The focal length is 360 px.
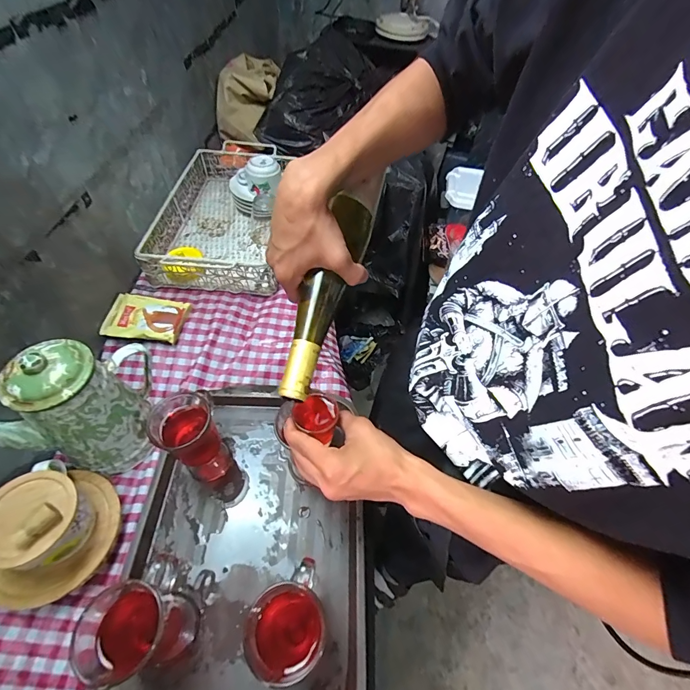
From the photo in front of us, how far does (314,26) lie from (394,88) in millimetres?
1618

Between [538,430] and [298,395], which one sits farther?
[298,395]

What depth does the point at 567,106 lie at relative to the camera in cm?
20.8

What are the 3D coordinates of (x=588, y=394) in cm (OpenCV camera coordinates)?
(14.0, 2.8, 20.7)

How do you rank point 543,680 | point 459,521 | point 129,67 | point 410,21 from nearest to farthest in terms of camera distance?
point 459,521
point 129,67
point 543,680
point 410,21

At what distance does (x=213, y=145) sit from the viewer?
1.002 meters

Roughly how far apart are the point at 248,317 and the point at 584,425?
0.589 m

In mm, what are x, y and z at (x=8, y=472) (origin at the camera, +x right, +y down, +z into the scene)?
(-432, 164, 464)

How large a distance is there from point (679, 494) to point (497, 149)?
0.276 metres

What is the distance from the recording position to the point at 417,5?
4.180 feet

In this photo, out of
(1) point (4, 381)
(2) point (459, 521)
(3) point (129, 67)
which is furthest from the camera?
(3) point (129, 67)

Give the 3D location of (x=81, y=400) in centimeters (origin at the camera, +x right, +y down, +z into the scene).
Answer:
(-30.6, 6.4, 42.1)

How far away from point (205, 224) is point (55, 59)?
37.1 centimetres

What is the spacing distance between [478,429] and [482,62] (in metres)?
0.318

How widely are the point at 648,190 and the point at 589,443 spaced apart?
0.445 ft

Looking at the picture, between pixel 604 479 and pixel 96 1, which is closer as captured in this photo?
pixel 604 479

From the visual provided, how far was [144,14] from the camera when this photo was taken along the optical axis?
2.204ft

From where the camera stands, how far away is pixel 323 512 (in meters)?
0.522

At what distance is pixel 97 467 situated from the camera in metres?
0.507

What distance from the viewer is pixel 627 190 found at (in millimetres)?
183

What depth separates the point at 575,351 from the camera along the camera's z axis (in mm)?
220

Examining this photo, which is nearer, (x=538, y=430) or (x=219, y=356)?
(x=538, y=430)

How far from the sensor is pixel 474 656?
3.102 feet
